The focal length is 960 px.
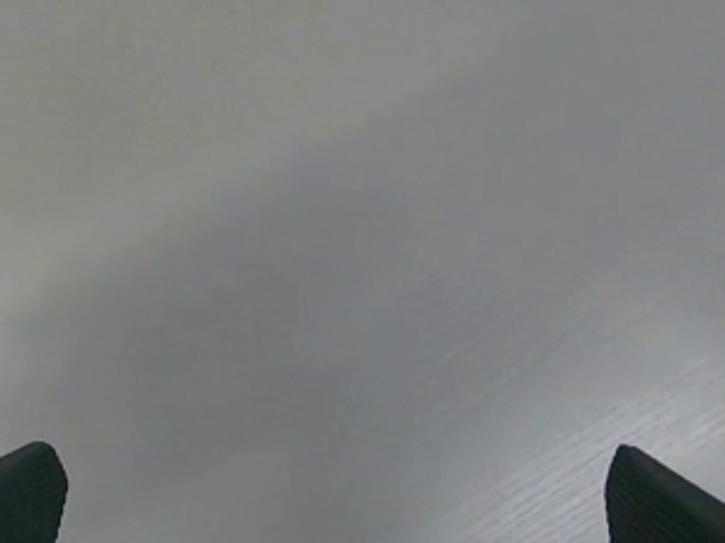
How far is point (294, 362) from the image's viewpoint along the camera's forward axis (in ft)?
1.208

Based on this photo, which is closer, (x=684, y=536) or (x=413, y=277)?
(x=684, y=536)

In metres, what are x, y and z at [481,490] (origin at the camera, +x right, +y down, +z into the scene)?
(0.049, 0.091, 0.389)

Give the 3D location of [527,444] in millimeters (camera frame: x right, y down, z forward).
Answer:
(69, 73, 397)

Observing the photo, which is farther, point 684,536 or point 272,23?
point 272,23

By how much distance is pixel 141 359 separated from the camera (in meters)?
0.350

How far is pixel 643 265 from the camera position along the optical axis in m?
0.423

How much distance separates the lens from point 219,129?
1.205 ft

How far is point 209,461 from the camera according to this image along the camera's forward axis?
0.354m

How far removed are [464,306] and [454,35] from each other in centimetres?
11.2

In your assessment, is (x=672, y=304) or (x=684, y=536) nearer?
(x=684, y=536)

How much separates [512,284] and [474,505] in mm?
93

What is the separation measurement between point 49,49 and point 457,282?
0.586ft

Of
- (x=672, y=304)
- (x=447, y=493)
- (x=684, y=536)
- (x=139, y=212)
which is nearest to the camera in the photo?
(x=684, y=536)

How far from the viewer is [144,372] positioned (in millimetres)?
350

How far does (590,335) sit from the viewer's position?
41.1cm

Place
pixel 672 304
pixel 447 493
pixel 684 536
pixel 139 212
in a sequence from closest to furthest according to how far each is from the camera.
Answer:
1. pixel 684 536
2. pixel 139 212
3. pixel 447 493
4. pixel 672 304

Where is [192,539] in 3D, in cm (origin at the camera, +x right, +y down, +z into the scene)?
(-6.4, 10.0, 35.0)

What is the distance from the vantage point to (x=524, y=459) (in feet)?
1.299

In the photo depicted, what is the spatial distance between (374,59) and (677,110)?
5.70 inches

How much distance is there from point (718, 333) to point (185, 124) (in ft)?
0.832

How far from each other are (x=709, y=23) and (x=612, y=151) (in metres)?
0.082

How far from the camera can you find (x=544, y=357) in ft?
1.322
